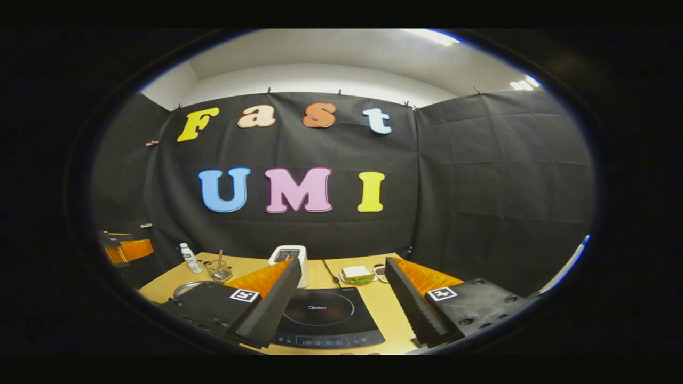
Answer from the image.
Query: From the camera, how far is the point at (421, 224)? Measure in m.
Result: approximately 0.927 m
Query: From the camera, how far is the point at (338, 186)? Measure in m.
Result: approximately 0.851 m
Query: From the camera, how far is the point at (336, 271)? Measure in m.
Result: approximately 0.683 m
Query: From the camera, how far is the point at (244, 159)? Measure in m.
Result: approximately 0.737 m
Query: From the camera, how far is the point at (396, 112)? Measure in m.
Result: approximately 0.893 m
Query: From the camera, how far is the point at (348, 99)? Measure in m.
Result: approximately 0.821 m
